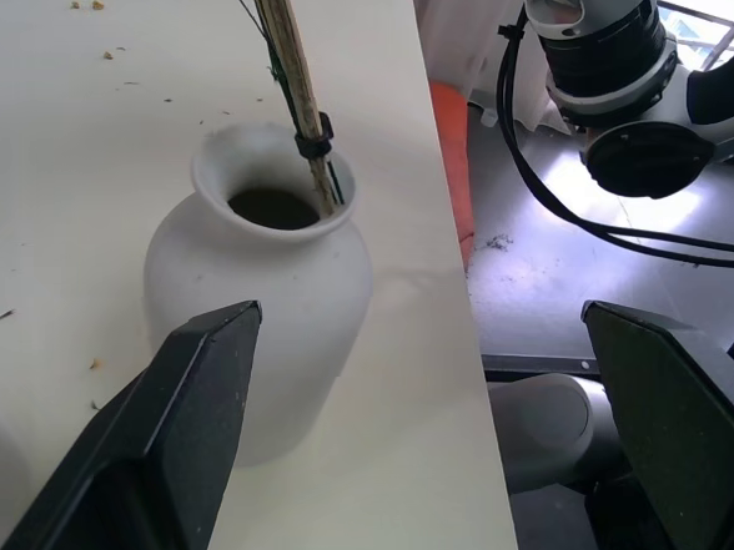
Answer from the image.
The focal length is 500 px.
Query: Quick one: depth of the spot at pixel (180, 231) (cm)? Round it. Answer in JSON.
Result: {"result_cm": 15}
Query: Quick one: depth of the spot at pixel (222, 485) (cm)? Round it. Answer in JSON.
Result: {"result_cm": 8}
Query: Quick one: depth of the spot at pixel (192, 348) (cm)? Round it. Answer in JSON.
Result: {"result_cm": 7}
Query: Quick one: depth of the spot at pixel (35, 409) (cm)? Round it. Answer in JSON.
Result: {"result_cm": 21}
